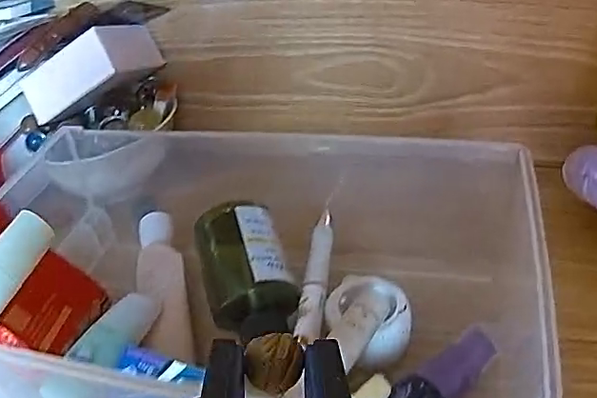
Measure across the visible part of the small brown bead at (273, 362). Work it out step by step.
True size ≈ 1.4 cm
Endpoints: (273, 333), (273, 395)
Size in pixels = 395 − 333 = 62 px
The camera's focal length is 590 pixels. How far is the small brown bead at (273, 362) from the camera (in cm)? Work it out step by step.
Distance from the camera = focal length × true size ÷ size in pixels = 590 × 1.4 ÷ 62 = 13.3 cm
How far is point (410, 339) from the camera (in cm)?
26.8
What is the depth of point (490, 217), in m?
0.281
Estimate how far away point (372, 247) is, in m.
0.315
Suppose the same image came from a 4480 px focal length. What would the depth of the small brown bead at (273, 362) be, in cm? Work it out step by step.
Distance from the camera = focal length × true size ÷ size in pixels = 4480 × 1.4 ÷ 62 = 101.2 cm
